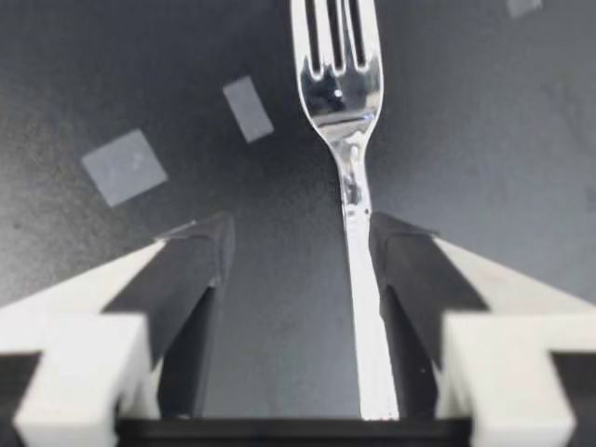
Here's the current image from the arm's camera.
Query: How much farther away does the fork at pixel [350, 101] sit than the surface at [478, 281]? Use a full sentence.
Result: The camera's distance to the fork at pixel [350, 101] is greater than its distance to the surface at [478, 281] by 11.3 cm.
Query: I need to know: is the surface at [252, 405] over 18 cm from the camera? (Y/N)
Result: Y
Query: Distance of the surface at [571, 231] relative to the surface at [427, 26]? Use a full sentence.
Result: The segment joining the surface at [427, 26] and the surface at [571, 231] has a length of 9.0 cm.
